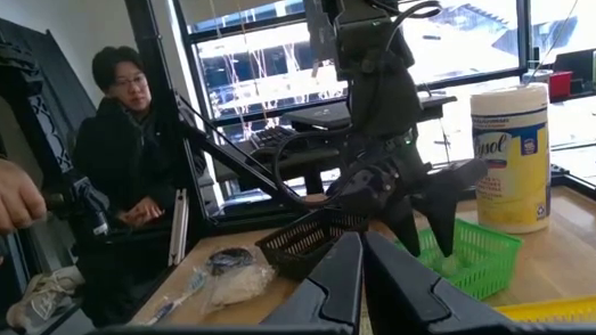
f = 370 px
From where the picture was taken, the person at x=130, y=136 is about 156.2 centimetres away.
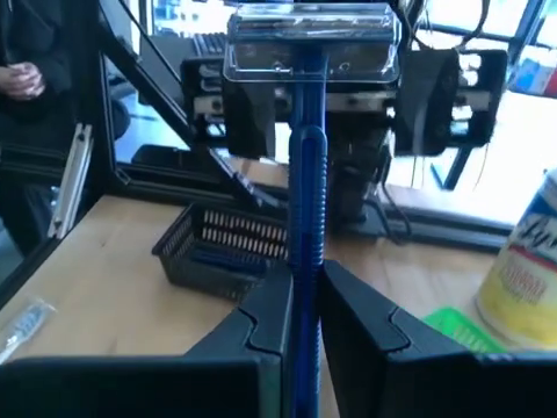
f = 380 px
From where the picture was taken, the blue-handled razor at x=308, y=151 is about 9.9 centimetres away.
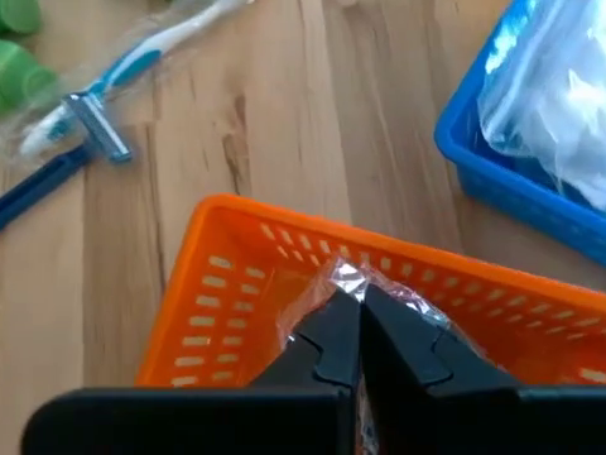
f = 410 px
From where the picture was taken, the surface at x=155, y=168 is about 20.3 centimetres away.
